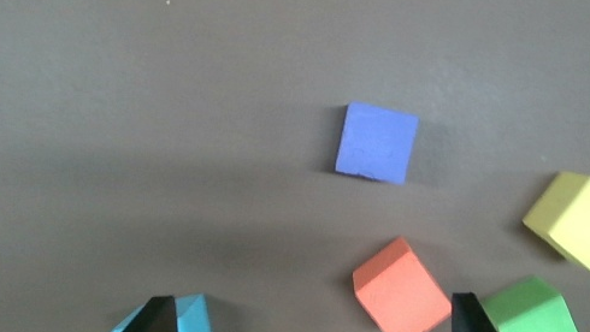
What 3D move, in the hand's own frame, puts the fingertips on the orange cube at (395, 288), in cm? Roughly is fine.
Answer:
In the gripper's frame, the offset from the fingertips to the orange cube at (395, 288) is 5cm right, 10cm down and 21cm forward.
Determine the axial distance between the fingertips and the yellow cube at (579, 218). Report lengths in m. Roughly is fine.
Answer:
It's 0.22m.
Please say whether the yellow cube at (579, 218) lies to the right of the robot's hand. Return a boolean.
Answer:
true
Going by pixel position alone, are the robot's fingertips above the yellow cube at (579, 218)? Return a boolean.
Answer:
False.
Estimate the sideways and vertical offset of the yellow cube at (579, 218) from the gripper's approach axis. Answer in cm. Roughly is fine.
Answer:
Shift 21cm right and 4cm down.
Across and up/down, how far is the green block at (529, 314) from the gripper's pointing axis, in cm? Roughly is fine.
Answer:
It's 16cm right and 12cm down in the gripper's frame.
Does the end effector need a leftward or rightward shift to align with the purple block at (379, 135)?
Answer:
Right!
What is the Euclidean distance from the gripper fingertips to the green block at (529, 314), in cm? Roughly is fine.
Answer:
Close to 29cm.
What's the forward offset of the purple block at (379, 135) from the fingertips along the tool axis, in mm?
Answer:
229mm from the fingertips.
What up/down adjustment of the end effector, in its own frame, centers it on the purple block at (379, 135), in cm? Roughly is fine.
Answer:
It's 3cm up.
